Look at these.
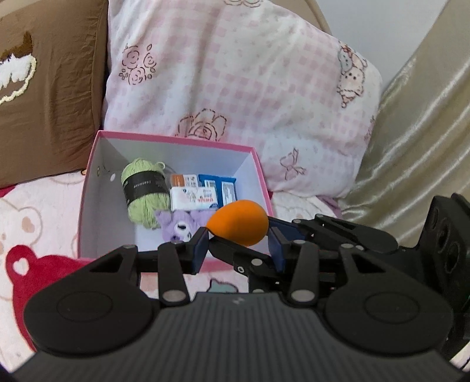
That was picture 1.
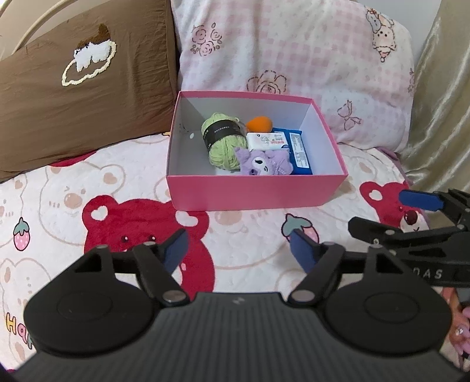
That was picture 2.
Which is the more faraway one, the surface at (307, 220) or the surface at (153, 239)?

surface at (307, 220)

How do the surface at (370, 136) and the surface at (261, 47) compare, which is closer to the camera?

surface at (261, 47)

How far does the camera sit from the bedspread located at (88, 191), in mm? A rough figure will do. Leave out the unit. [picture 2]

371

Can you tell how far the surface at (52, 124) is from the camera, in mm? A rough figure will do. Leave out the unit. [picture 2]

350

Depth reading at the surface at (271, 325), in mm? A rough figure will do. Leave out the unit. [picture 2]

49

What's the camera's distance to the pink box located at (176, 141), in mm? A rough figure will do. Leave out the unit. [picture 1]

358

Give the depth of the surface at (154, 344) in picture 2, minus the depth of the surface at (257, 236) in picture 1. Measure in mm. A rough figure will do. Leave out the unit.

-125

